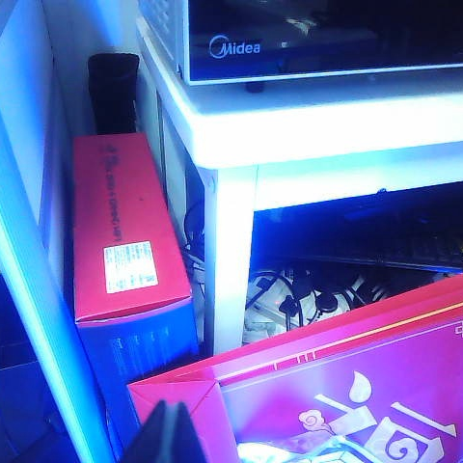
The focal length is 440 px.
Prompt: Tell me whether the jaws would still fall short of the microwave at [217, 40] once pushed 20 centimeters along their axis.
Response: Yes.

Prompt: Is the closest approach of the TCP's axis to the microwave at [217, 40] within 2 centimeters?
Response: No.

